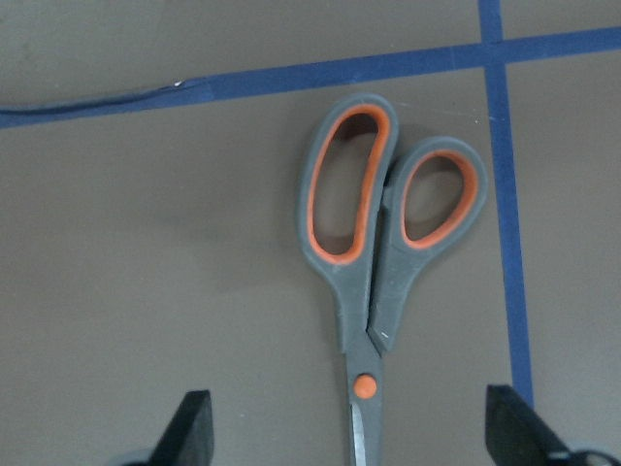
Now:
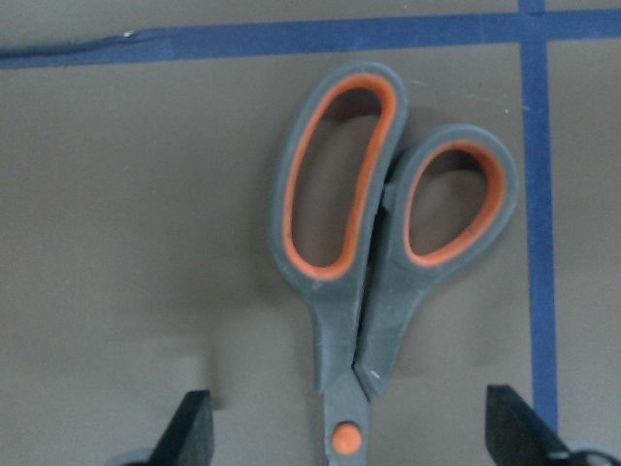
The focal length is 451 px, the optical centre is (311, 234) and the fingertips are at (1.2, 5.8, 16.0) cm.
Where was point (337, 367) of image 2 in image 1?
[354, 331]
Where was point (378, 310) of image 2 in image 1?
[384, 285]
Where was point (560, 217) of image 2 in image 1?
[523, 203]
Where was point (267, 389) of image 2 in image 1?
[300, 352]
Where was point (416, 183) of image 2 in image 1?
[408, 184]
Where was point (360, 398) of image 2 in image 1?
[374, 354]
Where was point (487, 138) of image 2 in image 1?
[461, 145]
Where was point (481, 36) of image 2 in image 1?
[453, 64]
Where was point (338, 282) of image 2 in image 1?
[351, 265]
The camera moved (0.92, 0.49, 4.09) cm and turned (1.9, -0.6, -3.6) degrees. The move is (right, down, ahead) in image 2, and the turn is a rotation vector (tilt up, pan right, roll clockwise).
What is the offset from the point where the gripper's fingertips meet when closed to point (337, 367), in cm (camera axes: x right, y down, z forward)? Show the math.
Same point in image 1: (354, 331)
Lens distortion: small
Without the rotation = (354, 331) rotated by (-1.9, 0.6, 3.6) degrees = (352, 350)
Disparity in y = 350 - 367 = -17 px
Pixels from centre = 350 - 234 = 116 px
Depth = (focal length * move down - pixels from centre * move ahead) / disparity = (451 * 0.49 - 116 * 4.09) / (-17) = (220.99 - 474.44) / (-17) = -253.45 / (-17) = 14.9 cm
Right of the camera = (x - centre x) * depth / focal length = (337 - 311) * 14.9 / 451 = 0.9 cm
Down from the camera = (y - centre y) * depth / focal length = (367 - 234) * 14.9 / 451 = 4.4 cm
Offset = (right, down, depth) - fingertips = (0.9, 4.4, 14.9) - (1.2, 5.8, 16.0) = (-0.3, -1.4, -1.1) cm
If I closed now, would that point be between the fingertips? maybe
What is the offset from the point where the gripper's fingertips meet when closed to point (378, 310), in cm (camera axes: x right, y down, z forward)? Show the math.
Same point in image 1: (384, 285)
Lens distortion: small
Without the rotation = (384, 285) rotated by (-1.9, 0.6, 3.6) degrees = (385, 305)
Disparity in x = 385 - 378 = 7 px, too small to triangulate
Estimated depth ≈ 14.5 cm
Right of the camera = (x - centre x) * depth / focal length = (378 - 311) * 14.5 / 451 = 2.2 cm
Down from the camera = (y - centre y) * depth / focal length = (310 - 234) * 14.5 / 451 = 2.4 cm
Offset = (right, down, depth) - fingertips = (2.2, 2.4, 14.5) - (1.2, 5.8, 16.0) = (1.0, -3.4, -1.5) cm
If I closed now, would that point be between the fingertips? no
